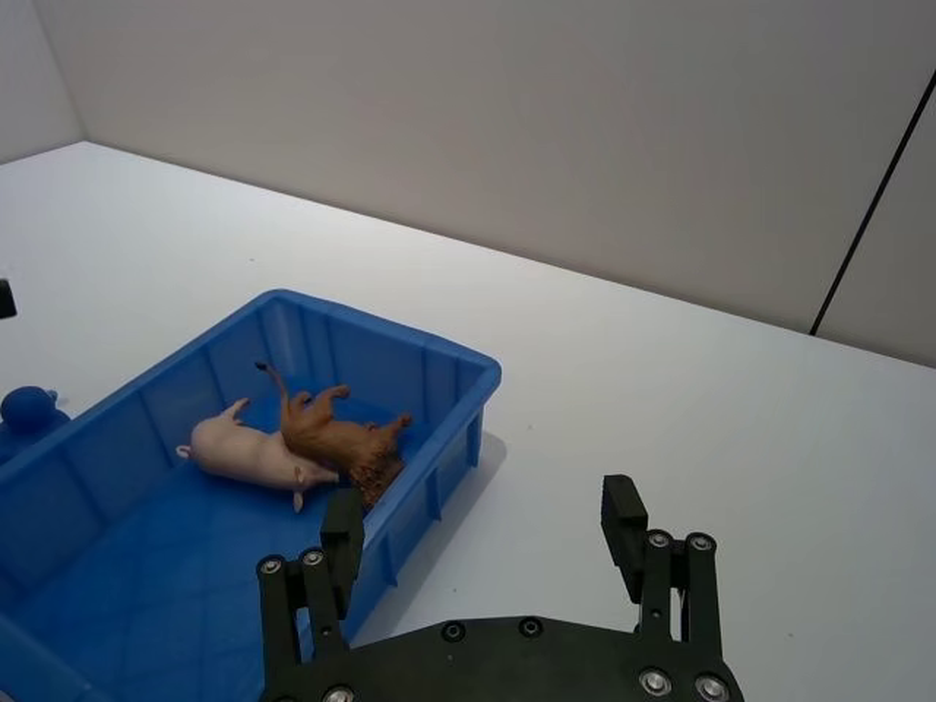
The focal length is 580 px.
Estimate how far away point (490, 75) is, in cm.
50.6
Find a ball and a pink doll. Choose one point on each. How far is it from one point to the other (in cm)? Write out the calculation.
Ball: pixel (28, 407), depth: about 35.2 cm
Pink doll: pixel (247, 451), depth: about 33.6 cm
Offset in the image plane: about 14.4 cm
Depth offset = 35.2 - 33.6 = 1.6 cm
Total distance = sqrt(offset in the image plane^2 + depth offset^2) = sqrt(14.4^2 + 1.6^2) = 14.5 cm
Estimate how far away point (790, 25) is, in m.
0.389
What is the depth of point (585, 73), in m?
0.468
